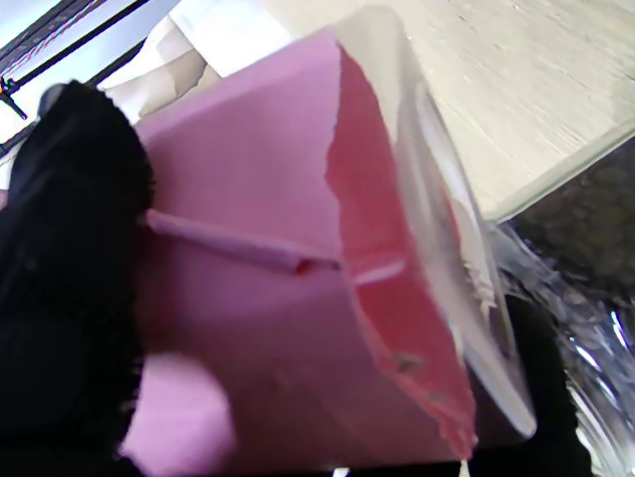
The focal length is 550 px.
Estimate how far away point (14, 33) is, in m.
2.669
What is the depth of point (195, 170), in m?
0.090
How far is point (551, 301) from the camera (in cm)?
17.4
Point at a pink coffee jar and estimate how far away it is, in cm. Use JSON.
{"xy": [271, 276], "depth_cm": 7.8}
